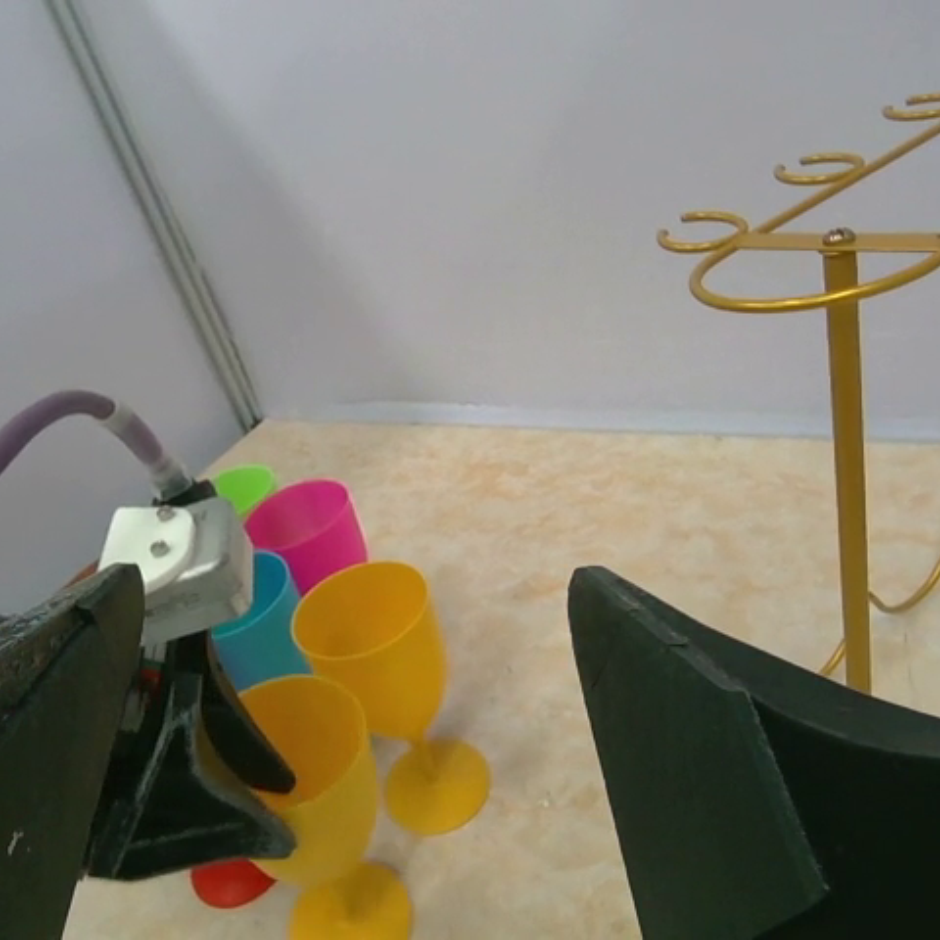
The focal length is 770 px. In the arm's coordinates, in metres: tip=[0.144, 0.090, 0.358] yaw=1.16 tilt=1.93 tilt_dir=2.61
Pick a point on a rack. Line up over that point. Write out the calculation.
Rack: at (848, 243)
Where the gripper would land: below the picture
Gap right in the picture: about 0.171 m
Gap up in the picture: about 0.144 m
Picture right, in the arm's axes = (cos(yaw), sin(yaw)) = (cos(1.16), sin(1.16)) = (0.399, 0.917)
Picture up, in the arm's axes = (-sin(yaw), cos(yaw)) = (-0.917, 0.399)
Move = gap right * picture right + gap up * picture up = 0.171 * (0.399, 0.917) + 0.144 * (-0.917, 0.399) = (-0.064, 0.214) m
Target = tip + move = (0.144, 0.090) + (-0.064, 0.214) = (0.080, 0.304) m
Length of the move = sqrt((-0.064)^2 + 0.214^2) = 0.223 m
Lined up already (within 0.02 m)? 0.223 >= 0.02, so no
